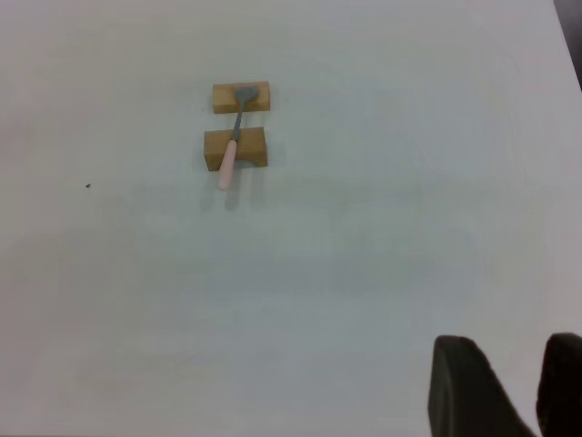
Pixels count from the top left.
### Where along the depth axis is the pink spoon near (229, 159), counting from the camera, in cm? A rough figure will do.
Approximately 53cm.

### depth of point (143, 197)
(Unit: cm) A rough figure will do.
Approximately 55cm.

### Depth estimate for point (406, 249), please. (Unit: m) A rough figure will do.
Approximately 0.51m.

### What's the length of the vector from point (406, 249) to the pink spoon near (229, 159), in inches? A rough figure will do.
Approximately 7in.

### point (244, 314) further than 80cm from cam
Nope.

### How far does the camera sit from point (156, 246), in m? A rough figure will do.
Approximately 0.52m.

